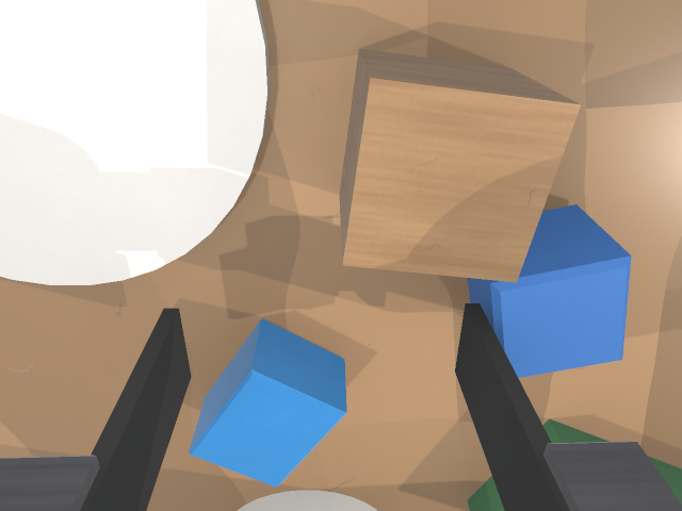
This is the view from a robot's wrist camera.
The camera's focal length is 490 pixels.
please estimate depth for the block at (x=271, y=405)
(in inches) 4.5 in
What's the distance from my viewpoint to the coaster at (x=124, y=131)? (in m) 0.098 m
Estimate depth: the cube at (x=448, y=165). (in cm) 7.5 cm
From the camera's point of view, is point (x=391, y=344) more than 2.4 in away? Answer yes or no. yes
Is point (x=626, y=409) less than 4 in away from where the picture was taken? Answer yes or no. no
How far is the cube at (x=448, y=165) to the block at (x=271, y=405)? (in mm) 71 mm
